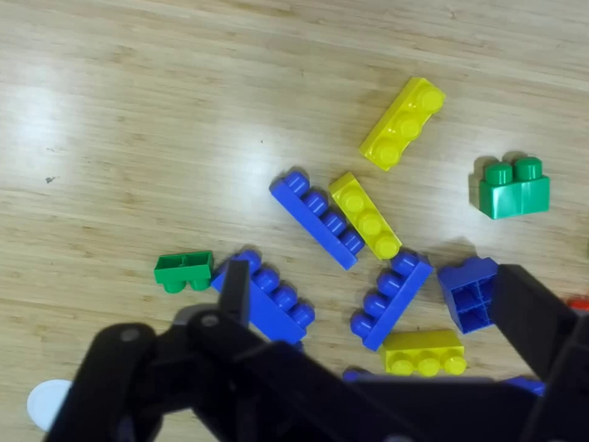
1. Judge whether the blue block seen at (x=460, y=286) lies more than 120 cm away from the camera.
no
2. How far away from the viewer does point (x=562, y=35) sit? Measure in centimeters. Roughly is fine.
It's about 47 cm away.
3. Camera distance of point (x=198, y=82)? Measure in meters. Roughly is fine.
Around 0.48 m.
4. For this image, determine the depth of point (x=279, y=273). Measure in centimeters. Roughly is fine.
Its depth is about 56 cm.
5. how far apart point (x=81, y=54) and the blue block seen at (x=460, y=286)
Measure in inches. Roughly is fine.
My estimate is 19 in.
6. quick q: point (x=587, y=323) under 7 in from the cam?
yes
